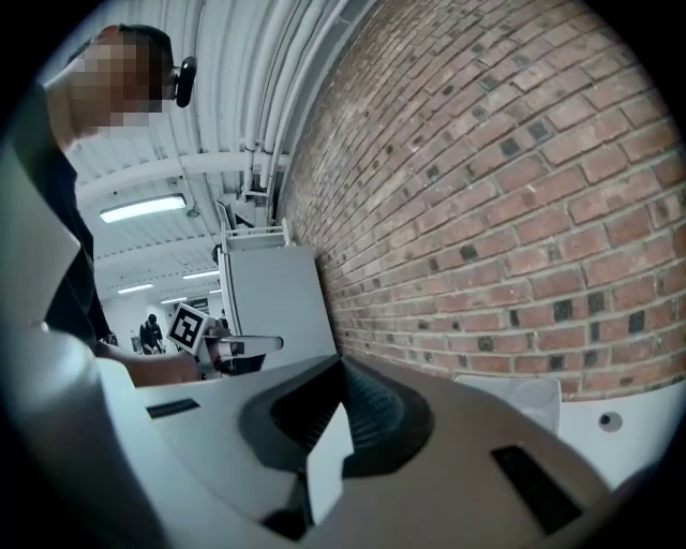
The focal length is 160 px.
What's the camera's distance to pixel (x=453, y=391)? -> 5.6 cm
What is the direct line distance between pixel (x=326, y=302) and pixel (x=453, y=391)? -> 109.2 cm
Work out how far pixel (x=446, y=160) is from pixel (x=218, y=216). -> 309.7 cm
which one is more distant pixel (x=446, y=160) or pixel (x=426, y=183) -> pixel (x=426, y=183)
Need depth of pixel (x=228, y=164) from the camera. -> 130.2 cm
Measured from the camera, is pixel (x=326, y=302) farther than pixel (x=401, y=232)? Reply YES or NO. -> YES
